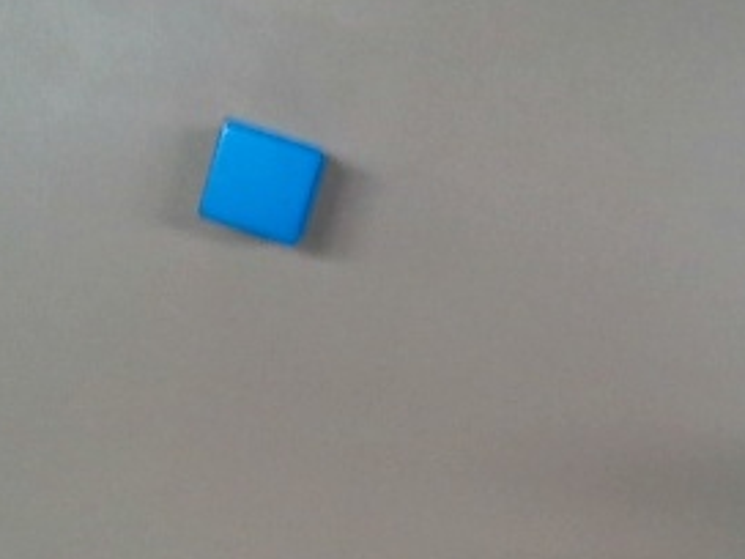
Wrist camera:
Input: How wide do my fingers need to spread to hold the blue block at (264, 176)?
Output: About 0.050 m
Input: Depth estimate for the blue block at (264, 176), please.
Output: About 0.496 m
